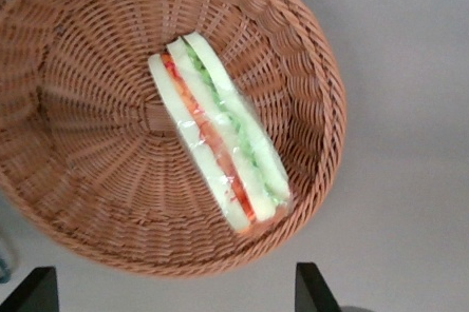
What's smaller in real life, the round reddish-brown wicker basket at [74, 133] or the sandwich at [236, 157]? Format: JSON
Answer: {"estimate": "sandwich"}
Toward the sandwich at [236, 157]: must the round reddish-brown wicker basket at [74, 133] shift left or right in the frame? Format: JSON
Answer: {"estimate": "right"}
